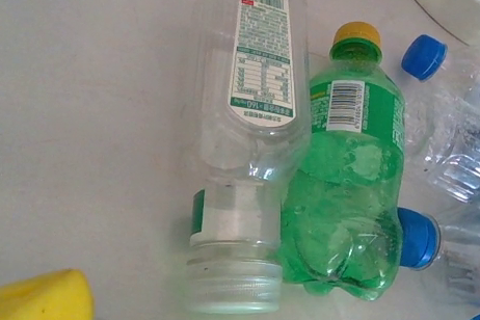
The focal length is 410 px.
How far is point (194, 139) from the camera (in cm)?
18.8
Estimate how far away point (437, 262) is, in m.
0.23
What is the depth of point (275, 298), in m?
0.16
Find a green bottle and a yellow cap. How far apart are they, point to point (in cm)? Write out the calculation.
Green bottle: pixel (341, 225), depth: about 18.0 cm
Yellow cap: pixel (352, 29), depth: about 25.3 cm
Offset in the image plane: about 10.7 cm
Depth offset = 25.3 - 18.0 = 7.3 cm
Distance = sqrt(offset in the image plane^2 + depth offset^2) = sqrt(10.7^2 + 7.3^2) = 13.0 cm
